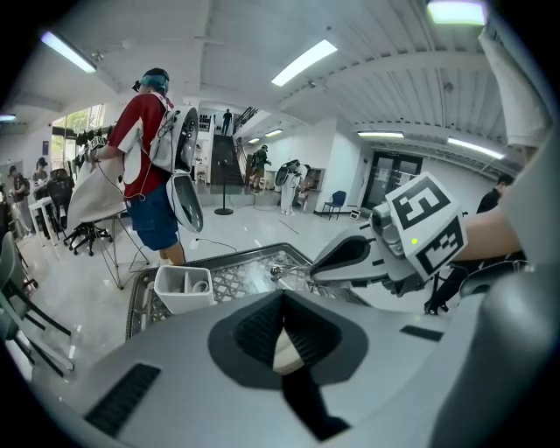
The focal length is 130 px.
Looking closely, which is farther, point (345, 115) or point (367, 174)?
point (367, 174)

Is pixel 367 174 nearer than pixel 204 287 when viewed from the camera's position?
No

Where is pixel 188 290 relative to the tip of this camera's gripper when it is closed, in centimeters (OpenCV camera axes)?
(-21.7, 10.1, 14.5)

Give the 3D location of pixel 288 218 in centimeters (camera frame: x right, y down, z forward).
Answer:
(23.9, -14.3, 302.1)

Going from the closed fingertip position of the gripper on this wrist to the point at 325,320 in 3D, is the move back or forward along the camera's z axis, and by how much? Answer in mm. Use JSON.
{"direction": "back", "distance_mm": 50}

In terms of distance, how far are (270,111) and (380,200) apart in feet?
15.00

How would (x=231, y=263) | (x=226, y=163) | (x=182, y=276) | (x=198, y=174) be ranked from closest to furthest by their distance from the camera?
(x=182, y=276)
(x=231, y=263)
(x=226, y=163)
(x=198, y=174)

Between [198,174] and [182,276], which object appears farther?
[198,174]

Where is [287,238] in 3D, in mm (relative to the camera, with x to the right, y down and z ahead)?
(155, 229, 2133)

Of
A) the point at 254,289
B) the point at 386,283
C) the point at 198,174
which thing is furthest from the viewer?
the point at 198,174

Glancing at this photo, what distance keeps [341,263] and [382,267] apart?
5.2 centimetres

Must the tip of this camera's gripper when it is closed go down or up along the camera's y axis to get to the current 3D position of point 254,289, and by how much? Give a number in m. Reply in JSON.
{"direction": "down", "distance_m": 0.144}

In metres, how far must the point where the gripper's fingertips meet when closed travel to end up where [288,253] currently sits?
0.47

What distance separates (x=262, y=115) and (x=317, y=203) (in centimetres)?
317.5

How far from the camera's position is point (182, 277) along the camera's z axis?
0.29 metres

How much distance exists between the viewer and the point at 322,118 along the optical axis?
9.790 ft

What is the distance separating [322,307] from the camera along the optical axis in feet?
0.23

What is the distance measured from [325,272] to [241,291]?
290 millimetres

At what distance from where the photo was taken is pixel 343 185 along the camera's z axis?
3.69 metres

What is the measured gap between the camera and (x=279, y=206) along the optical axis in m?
3.90

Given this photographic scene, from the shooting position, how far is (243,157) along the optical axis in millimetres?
5381

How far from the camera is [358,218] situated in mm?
3788

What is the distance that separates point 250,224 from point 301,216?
4.580ft

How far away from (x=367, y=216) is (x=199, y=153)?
24.185ft

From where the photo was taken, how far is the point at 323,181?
10.884ft

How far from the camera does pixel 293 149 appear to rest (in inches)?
158.47

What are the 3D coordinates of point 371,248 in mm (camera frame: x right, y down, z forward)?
(115, 29, 141)
